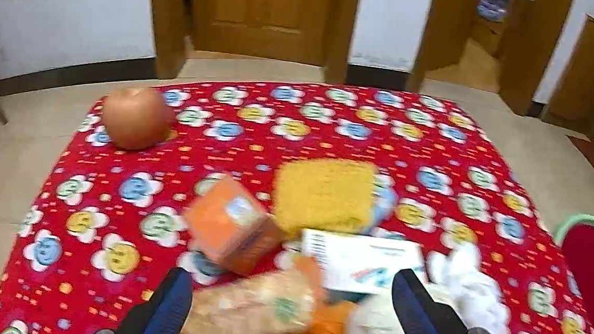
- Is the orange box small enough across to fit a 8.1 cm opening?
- yes
